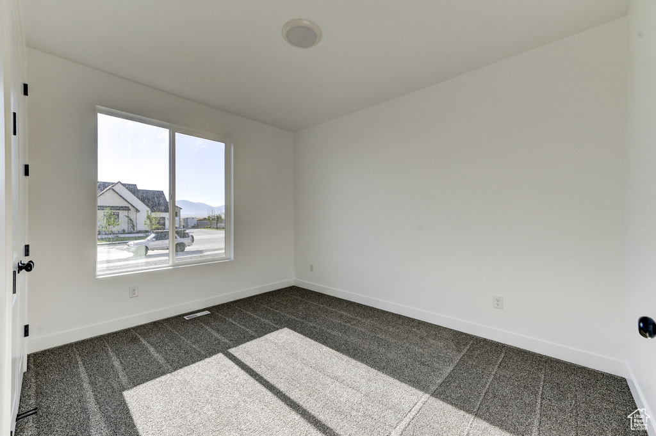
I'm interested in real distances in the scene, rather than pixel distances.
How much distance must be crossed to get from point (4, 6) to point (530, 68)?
3.49 meters

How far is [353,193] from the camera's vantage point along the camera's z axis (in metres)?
3.91

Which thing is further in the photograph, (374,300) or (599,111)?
(374,300)

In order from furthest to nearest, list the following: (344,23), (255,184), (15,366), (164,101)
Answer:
1. (255,184)
2. (164,101)
3. (344,23)
4. (15,366)

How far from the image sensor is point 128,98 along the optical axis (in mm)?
2984

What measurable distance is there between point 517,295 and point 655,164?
1449mm

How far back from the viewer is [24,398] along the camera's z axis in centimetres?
181

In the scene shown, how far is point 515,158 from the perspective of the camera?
2543 mm

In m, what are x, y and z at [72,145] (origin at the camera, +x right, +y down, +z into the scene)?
(-2.45, -0.69, 2.62)

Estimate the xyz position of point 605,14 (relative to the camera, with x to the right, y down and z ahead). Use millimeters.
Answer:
(2062, -1513, 2037)

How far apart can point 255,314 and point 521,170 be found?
10.6 feet

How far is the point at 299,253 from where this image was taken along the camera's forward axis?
469 cm

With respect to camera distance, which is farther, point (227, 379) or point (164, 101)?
point (164, 101)

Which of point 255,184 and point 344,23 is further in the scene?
point 255,184

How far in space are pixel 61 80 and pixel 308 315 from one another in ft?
11.3

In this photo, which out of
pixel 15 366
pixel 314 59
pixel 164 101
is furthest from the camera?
pixel 164 101

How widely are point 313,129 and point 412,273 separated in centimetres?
271

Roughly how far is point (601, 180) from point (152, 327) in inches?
173

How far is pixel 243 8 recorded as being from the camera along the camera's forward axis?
2.00 meters

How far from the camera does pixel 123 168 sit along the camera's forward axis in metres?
2.98

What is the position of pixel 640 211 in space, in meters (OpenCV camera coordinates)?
(1.99, -0.04, 1.74)

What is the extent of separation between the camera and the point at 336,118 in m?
4.12

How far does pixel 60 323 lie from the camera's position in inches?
101
